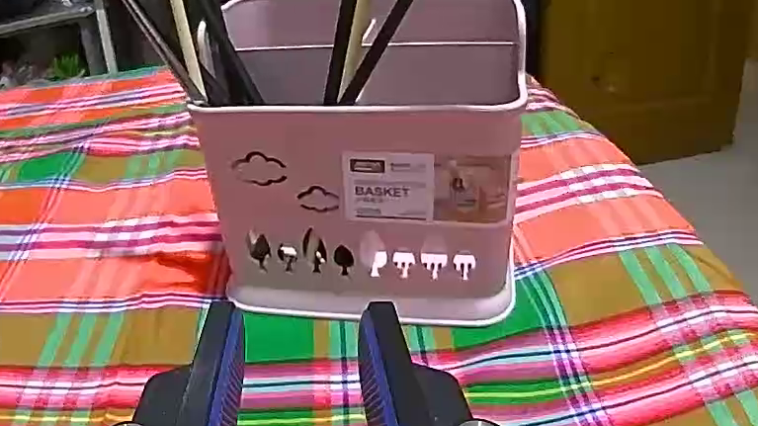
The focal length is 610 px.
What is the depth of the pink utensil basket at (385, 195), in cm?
26.2
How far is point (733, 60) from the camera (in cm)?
160.7
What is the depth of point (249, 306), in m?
0.30
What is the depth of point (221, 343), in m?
0.10
